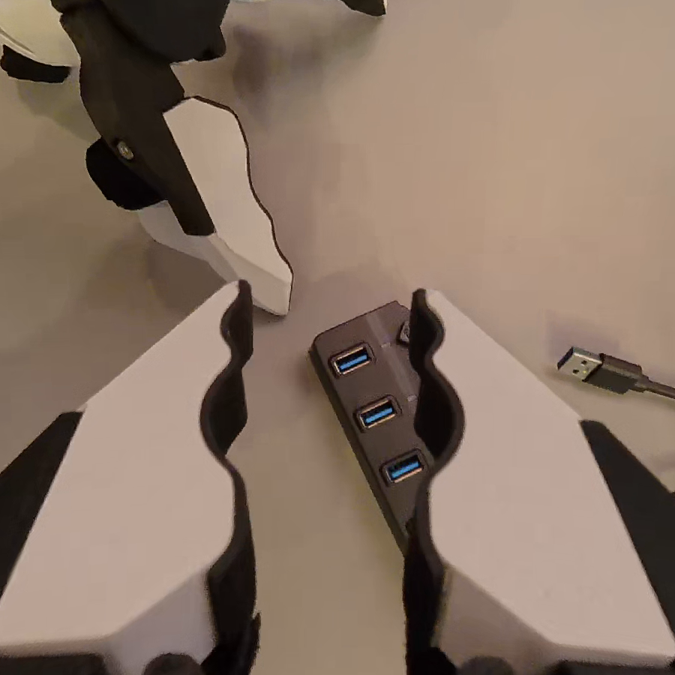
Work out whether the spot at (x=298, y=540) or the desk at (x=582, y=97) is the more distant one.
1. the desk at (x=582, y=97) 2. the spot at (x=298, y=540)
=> 1
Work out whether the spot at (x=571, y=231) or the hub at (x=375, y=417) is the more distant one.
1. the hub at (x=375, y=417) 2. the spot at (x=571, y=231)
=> 2
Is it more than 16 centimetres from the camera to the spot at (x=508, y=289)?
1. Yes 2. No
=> 1
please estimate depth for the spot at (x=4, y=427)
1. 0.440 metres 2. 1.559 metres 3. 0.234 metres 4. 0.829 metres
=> 3
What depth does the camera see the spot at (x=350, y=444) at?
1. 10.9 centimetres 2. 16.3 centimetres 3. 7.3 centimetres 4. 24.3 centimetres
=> 4
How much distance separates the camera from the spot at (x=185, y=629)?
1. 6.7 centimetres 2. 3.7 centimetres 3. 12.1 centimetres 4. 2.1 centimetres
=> 1
